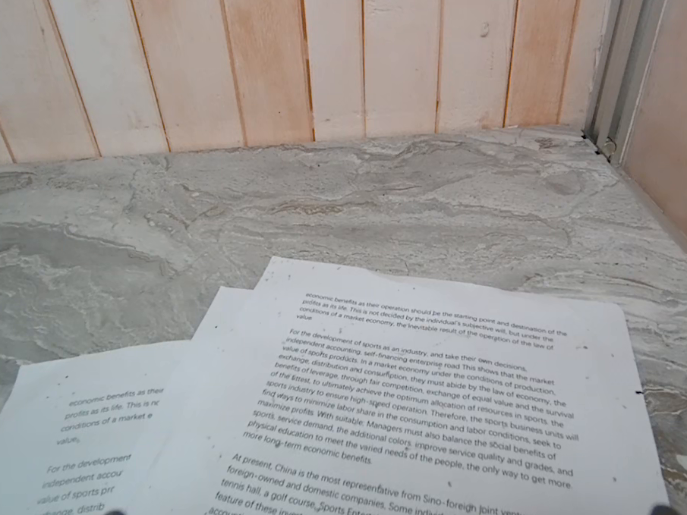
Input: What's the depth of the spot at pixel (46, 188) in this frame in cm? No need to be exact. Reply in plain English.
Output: From the lens, the spot at pixel (46, 188) is about 42 cm away.
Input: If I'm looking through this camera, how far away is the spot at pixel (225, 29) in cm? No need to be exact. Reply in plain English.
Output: From where the picture was taken, the spot at pixel (225, 29) is about 44 cm away.
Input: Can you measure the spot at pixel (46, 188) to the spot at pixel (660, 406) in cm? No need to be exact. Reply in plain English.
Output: Straight-line distance, the spot at pixel (46, 188) to the spot at pixel (660, 406): 44 cm.
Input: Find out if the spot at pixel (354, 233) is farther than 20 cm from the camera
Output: Yep.
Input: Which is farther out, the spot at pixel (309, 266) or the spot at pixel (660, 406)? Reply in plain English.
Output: Of the spot at pixel (309, 266) and the spot at pixel (660, 406), the more remote from the camera is the spot at pixel (309, 266).
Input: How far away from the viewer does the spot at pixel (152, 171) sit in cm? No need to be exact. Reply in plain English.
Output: The estimated depth of the spot at pixel (152, 171) from the camera is 43 cm.
